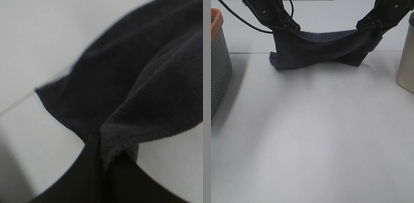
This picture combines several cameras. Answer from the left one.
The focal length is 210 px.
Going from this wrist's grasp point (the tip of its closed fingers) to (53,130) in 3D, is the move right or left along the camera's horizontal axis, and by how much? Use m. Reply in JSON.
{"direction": "left", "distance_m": 0.069}

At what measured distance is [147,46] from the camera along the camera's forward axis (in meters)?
0.30

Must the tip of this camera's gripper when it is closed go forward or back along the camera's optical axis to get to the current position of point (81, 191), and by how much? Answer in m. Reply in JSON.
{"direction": "back", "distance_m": 0.057}

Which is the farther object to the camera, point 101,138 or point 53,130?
point 53,130

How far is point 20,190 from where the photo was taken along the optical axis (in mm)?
299

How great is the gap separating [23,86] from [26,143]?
9.1 cm

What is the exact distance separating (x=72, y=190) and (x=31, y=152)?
0.26 meters

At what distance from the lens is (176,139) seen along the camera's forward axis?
26.5 cm

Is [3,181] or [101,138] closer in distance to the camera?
[101,138]

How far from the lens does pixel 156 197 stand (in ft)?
0.20

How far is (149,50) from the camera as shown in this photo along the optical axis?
298mm

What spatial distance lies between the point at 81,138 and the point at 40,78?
0.395 ft

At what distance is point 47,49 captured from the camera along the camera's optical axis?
0.34 meters

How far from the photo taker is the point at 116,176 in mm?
75

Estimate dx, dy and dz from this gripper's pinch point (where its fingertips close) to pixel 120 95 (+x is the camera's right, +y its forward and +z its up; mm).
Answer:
(27, 172, 35)

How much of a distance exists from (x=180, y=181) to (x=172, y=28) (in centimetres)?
20.4

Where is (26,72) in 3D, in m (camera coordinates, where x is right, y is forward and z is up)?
(-0.122, 0.342, 0.048)

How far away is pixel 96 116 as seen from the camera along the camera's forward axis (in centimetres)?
29.4

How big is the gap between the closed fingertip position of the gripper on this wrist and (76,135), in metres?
0.18

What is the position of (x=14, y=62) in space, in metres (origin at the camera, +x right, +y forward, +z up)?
(-0.148, 0.353, 0.067)

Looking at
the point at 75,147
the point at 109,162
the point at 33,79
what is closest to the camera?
the point at 109,162

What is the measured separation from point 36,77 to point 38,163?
0.13 m

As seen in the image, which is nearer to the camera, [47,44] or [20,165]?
[20,165]

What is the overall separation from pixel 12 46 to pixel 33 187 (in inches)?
9.14

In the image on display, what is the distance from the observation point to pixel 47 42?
34.8 cm

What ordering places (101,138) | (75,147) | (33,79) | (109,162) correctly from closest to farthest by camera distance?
(109,162) → (101,138) → (75,147) → (33,79)

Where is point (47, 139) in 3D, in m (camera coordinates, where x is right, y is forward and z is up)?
(-0.078, 0.306, -0.055)
